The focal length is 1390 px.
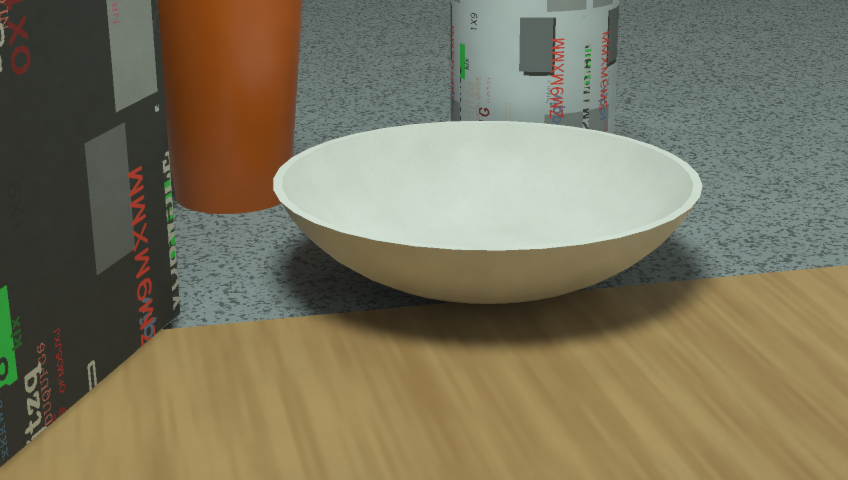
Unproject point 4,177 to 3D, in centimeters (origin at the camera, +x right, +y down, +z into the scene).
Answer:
(-10.4, -1.5, 34.5)

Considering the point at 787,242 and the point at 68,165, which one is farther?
the point at 787,242

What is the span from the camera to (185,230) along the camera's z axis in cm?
53.3

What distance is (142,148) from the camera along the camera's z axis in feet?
1.35

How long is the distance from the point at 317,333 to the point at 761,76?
0.41 metres

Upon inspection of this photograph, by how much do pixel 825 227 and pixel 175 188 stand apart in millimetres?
256

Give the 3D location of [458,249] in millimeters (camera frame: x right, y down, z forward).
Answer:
(10, 3, 409)

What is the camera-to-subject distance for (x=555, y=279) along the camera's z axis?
1.392ft

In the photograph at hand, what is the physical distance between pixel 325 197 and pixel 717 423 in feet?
0.59

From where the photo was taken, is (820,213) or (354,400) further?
(820,213)

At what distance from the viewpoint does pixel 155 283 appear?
429 millimetres

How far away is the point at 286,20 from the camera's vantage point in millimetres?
532

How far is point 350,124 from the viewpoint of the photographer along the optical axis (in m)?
0.68

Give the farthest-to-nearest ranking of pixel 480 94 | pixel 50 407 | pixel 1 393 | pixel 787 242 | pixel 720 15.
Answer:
pixel 720 15, pixel 480 94, pixel 787 242, pixel 50 407, pixel 1 393

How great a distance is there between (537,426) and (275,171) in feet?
0.70

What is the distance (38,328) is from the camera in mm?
366

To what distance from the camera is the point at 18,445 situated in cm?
36.2

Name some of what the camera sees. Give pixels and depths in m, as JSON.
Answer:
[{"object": "bowl", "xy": [487, 206], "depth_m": 0.527}]
